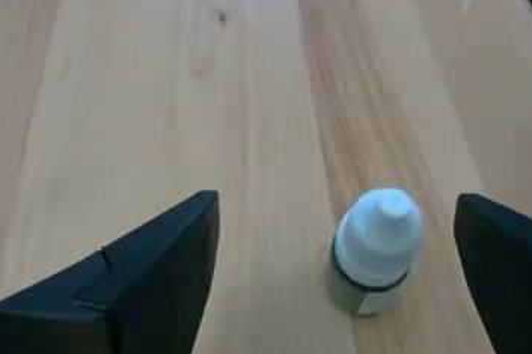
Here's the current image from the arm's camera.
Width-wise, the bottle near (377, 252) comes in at 0.018 metres.
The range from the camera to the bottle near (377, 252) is 0.097 metres.
